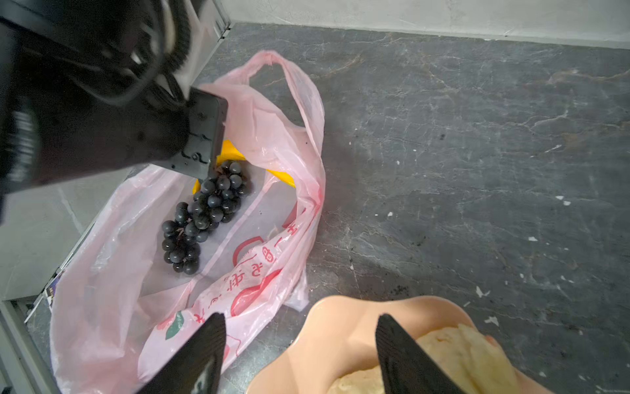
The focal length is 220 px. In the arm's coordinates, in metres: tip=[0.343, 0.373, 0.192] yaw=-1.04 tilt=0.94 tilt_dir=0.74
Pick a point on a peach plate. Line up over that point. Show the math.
Peach plate: at (333, 348)
Spot straight below the gripper: (335, 314)
Error right in the picture ≈ -0.007 m
Error up in the picture ≈ -0.028 m
Picture right, in the arm's axes = (cos(yaw), sin(yaw)) = (cos(-1.04), sin(-1.04)) = (0.506, -0.862)
Picture up, in the arm's axes = (-sin(yaw), cos(yaw)) = (0.862, 0.506)
Move = error right × picture right + error up × picture up = -0.007 × (0.506, -0.862) + (-0.028) × (0.862, 0.506) = (-0.028, -0.008) m
Target = tip + move = (0.343, 0.373) + (-0.028, -0.008) = (0.315, 0.365) m
Distance to move = √((-0.028)² + (-0.008)²) = 0.029 m
Already lined up (within 0.02 m)? 0.029 ≥ 0.02, so no
